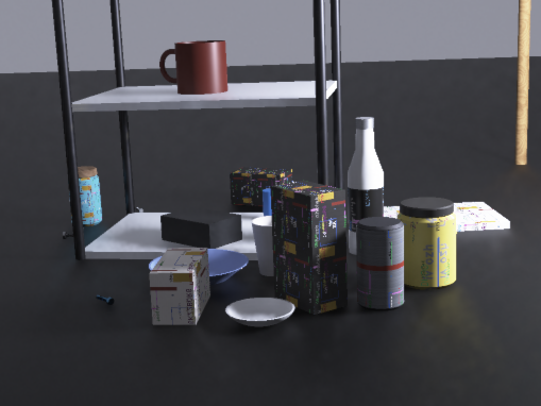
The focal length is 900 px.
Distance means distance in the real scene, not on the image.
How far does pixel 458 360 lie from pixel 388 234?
0.721 feet

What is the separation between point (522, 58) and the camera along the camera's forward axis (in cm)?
221.1

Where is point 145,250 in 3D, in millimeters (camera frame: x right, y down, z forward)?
(-220, 83, 1570)

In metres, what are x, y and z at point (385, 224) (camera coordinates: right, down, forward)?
(0.158, 0.030, 1.244)

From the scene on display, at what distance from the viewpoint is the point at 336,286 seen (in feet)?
4.161

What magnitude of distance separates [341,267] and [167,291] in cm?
24.7

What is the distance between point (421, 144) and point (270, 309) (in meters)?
1.479

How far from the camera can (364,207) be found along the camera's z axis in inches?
59.60

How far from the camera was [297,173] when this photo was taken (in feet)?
7.454

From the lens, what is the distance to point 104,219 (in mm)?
1867

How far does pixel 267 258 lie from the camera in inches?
56.24

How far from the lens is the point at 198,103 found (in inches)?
58.44

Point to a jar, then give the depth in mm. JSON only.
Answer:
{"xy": [89, 196], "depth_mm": 1798}

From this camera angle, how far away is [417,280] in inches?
52.77

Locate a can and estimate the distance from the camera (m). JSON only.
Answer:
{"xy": [379, 263], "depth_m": 1.242}

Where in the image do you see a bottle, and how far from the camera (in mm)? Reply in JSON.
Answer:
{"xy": [364, 180], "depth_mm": 1503}

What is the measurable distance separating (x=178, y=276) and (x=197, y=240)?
1.163 feet

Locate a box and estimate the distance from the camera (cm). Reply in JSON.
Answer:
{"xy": [180, 286], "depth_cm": 122.0}
